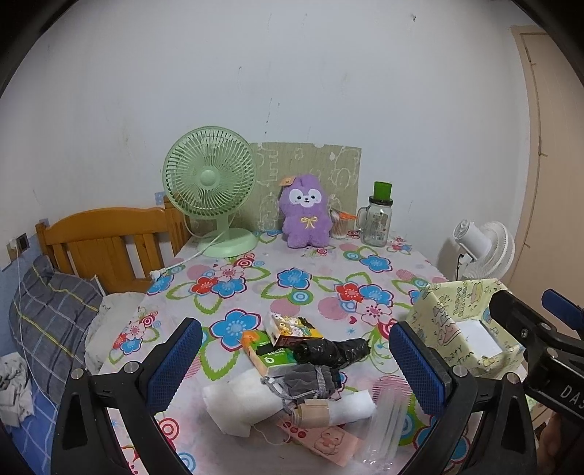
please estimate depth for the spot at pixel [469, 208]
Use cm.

76.5 centimeters from the camera.

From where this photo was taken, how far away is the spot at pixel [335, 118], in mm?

Approximately 600 millimeters.

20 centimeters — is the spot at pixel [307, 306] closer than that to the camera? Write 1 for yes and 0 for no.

0

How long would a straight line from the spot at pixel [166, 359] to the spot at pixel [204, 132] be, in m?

Close to 0.467 meters.

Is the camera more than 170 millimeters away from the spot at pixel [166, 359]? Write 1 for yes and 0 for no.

0

